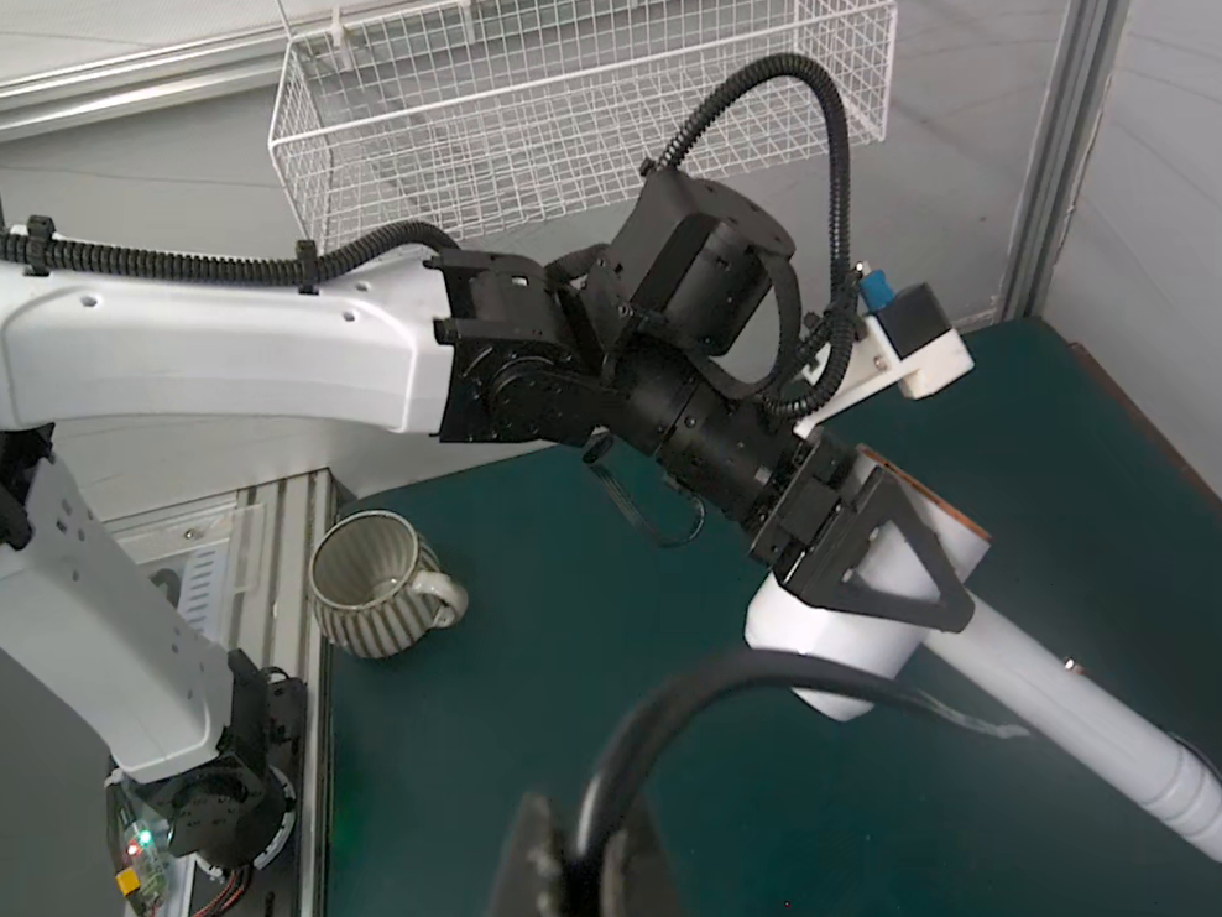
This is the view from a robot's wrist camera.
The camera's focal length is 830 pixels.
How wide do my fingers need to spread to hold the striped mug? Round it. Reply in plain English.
Roughly 10 centimeters.

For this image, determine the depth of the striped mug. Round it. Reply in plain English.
About 68 centimeters.

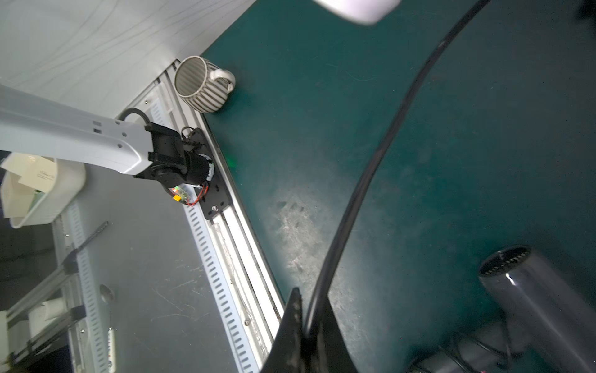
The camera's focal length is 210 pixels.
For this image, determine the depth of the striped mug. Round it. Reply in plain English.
About 42 centimeters.

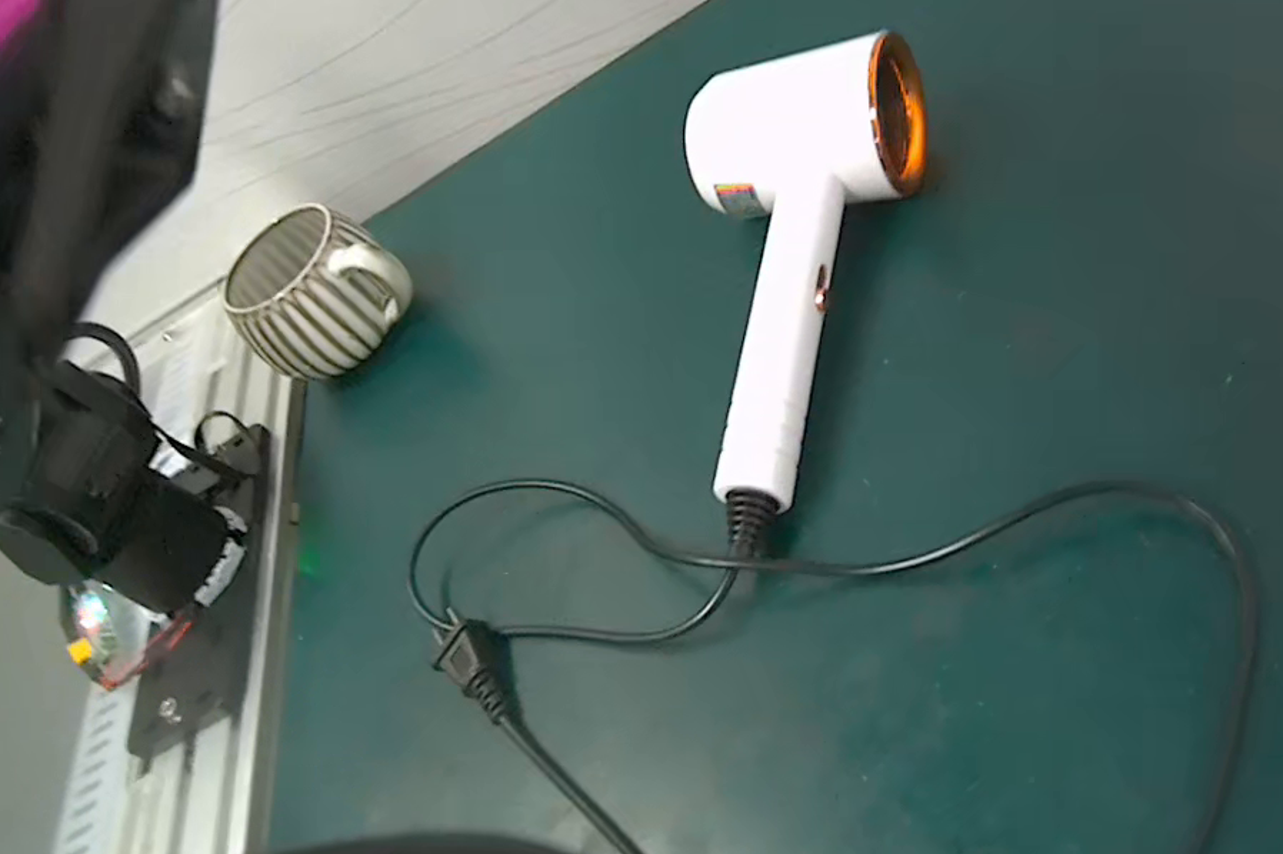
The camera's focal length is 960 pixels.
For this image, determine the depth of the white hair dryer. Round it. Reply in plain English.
About 48 centimeters.

